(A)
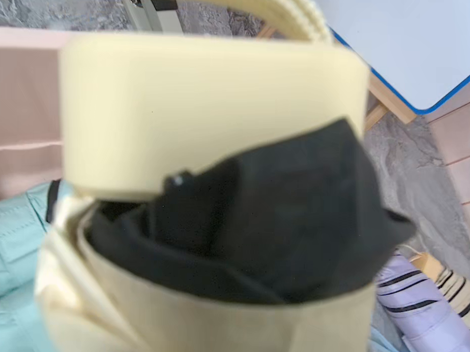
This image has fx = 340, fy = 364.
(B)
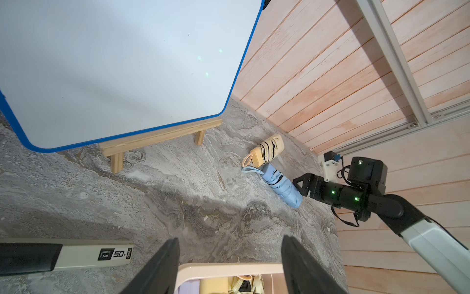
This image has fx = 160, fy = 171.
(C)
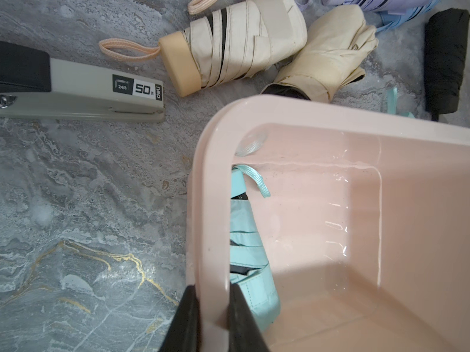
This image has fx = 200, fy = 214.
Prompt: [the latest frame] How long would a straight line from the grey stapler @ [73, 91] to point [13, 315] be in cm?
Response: 18.7 cm

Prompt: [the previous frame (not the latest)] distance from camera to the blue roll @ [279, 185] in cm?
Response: 48.5 cm

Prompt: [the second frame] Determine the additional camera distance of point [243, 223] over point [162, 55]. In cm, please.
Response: 20.9 cm

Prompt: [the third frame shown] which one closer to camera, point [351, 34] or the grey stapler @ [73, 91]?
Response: The grey stapler @ [73, 91]

